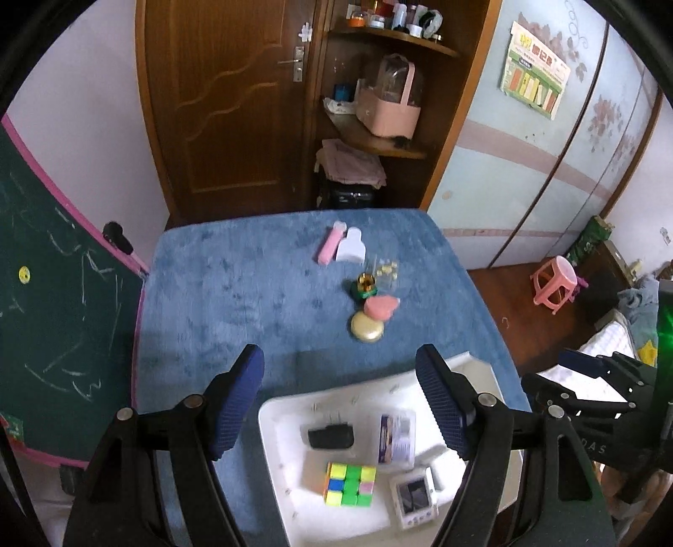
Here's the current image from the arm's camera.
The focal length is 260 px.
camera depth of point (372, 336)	38.8 cm
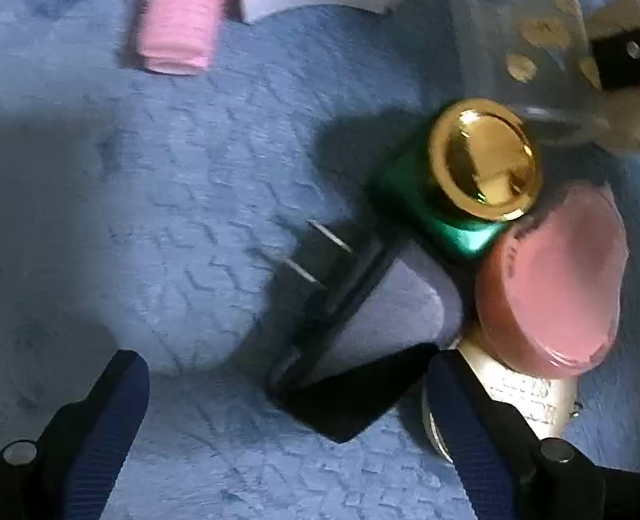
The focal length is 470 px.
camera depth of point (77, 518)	6.5 cm
